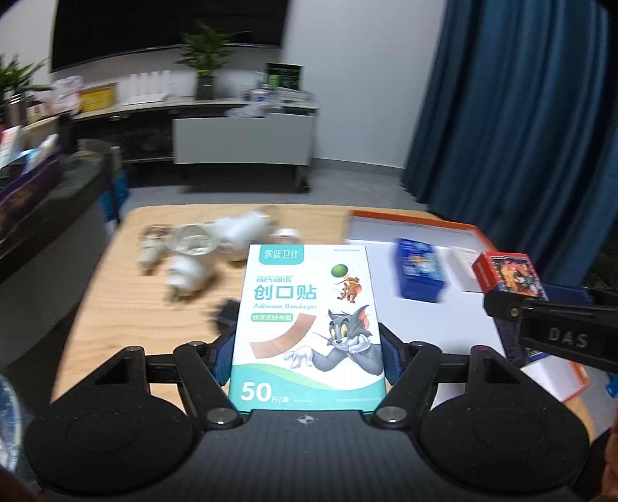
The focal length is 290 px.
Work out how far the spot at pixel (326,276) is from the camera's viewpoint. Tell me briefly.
Close to 5.9 inches.

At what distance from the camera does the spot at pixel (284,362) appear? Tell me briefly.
The spot at pixel (284,362) sits about 4.6 inches away.

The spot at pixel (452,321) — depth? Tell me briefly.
About 12.3 inches from the camera.

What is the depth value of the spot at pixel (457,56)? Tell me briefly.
I'd estimate 42.3 inches.

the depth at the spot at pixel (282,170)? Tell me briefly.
I'd estimate 63.8 inches.

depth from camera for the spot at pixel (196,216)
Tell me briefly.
16.7 inches.

